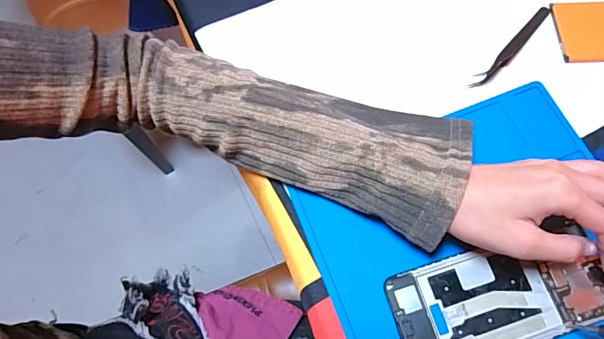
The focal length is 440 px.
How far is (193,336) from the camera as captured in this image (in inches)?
17.46

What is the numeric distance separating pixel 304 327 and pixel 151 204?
813mm

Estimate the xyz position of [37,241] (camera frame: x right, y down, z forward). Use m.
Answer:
(-0.648, 0.179, 1.173)

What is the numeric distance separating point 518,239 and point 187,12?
13.42 inches

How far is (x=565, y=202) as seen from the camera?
0.24 m

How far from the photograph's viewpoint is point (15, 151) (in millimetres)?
1226

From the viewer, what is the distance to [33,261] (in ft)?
3.77

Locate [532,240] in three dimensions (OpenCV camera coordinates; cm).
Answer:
(13.9, 4.3, 25.0)

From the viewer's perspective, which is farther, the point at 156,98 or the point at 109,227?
the point at 109,227

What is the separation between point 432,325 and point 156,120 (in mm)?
243

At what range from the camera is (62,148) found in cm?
123.8

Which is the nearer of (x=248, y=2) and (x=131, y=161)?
(x=248, y=2)

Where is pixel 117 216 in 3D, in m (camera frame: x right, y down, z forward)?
(-0.469, 0.123, 1.194)

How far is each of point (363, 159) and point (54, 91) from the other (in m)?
0.20

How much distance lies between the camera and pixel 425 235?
0.28 meters

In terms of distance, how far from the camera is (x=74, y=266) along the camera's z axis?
45.10 inches

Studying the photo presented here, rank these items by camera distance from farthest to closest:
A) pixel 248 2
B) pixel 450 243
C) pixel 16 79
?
pixel 248 2 > pixel 450 243 > pixel 16 79

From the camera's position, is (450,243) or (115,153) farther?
(115,153)

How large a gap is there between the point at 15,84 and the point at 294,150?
0.17 metres

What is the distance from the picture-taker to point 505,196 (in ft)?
0.85

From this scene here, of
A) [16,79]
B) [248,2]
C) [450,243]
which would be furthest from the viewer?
[248,2]

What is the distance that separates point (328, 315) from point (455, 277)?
9.2 centimetres

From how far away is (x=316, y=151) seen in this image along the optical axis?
29.9 cm
